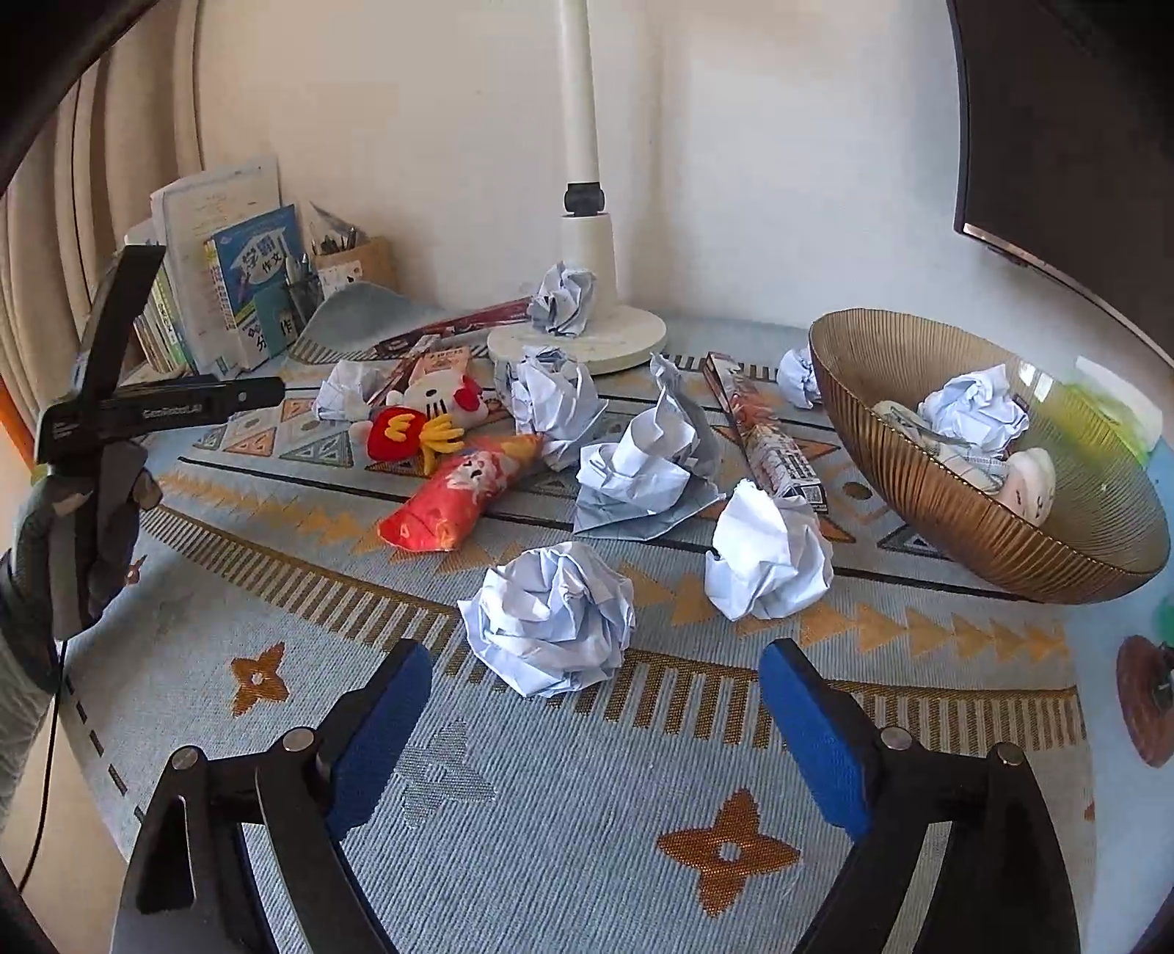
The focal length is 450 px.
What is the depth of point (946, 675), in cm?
13.9
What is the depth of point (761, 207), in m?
0.33
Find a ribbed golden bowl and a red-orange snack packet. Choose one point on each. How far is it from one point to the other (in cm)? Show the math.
Ribbed golden bowl: at (886, 359), depth ~ 27.1 cm
Red-orange snack packet: at (442, 511), depth ~ 18.7 cm
Gap across the image ~ 30.7 cm
Depth gap = 27.1 - 18.7 = 8.4 cm
Total distance = sqrt(gap across the image**2 + depth gap**2) = sqrt(30.7**2 + 8.4**2) = 31.8 cm
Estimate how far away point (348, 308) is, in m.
0.43
